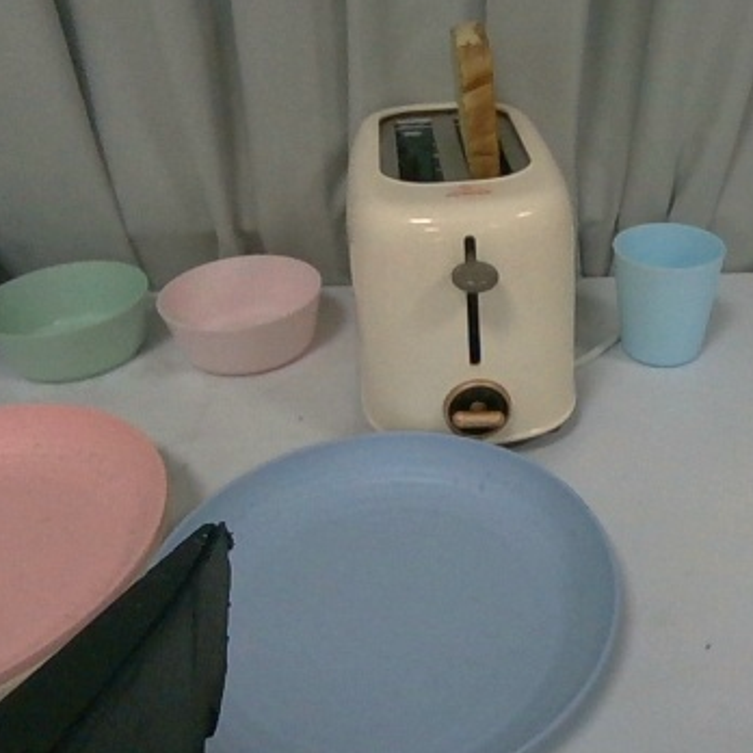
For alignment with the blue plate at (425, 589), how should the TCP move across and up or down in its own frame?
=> left: 1.4 inches, down: 10.2 inches
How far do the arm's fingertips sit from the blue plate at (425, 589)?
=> 13.9 inches
